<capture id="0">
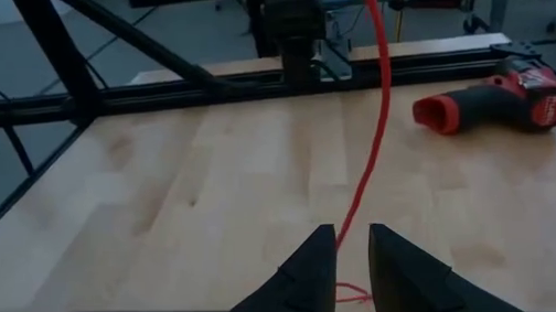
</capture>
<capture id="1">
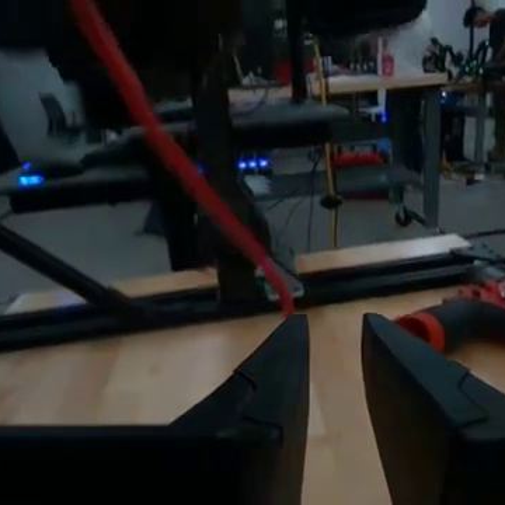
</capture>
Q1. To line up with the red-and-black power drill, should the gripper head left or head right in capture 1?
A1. Right

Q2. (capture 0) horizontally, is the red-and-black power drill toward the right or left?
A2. Right

